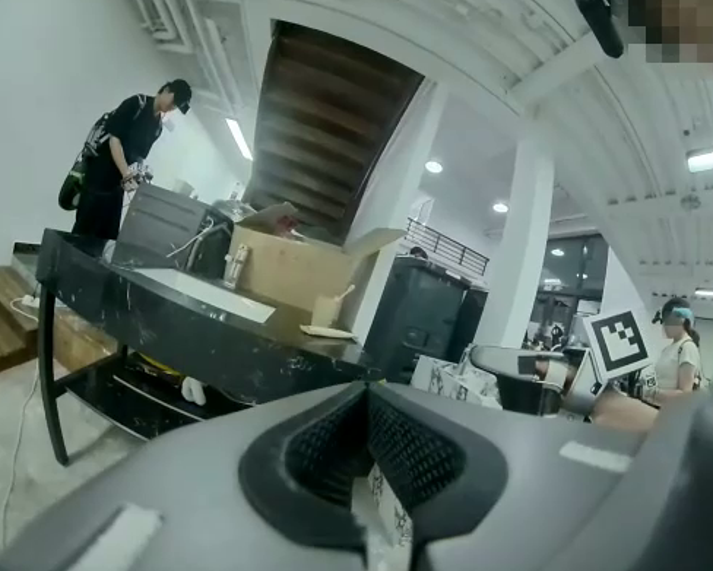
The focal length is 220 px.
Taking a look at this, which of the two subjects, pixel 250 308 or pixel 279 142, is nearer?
pixel 250 308

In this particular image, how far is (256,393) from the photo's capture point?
0.42 metres

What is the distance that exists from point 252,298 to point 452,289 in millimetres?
1206

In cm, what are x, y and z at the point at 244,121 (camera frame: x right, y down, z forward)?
(-153.8, -221.8, 239.6)

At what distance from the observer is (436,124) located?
4.015 ft

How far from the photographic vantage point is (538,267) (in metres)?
1.20

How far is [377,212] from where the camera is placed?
1.60 metres

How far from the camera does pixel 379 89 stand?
1.49 metres

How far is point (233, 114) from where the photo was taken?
2.20 metres

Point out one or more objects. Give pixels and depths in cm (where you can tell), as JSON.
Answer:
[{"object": "person", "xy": [114, 173]}, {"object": "cup", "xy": [328, 305], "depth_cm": 68.9}]

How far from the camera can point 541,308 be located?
18.907 ft

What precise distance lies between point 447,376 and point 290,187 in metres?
2.54

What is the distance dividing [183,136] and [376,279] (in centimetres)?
321.0

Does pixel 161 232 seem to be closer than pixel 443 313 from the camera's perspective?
Yes

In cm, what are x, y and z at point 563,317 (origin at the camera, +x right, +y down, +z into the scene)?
(605.3, 98.6, 498.2)

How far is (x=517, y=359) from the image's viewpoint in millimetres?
196

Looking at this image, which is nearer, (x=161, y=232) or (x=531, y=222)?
(x=161, y=232)

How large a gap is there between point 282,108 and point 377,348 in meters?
2.25
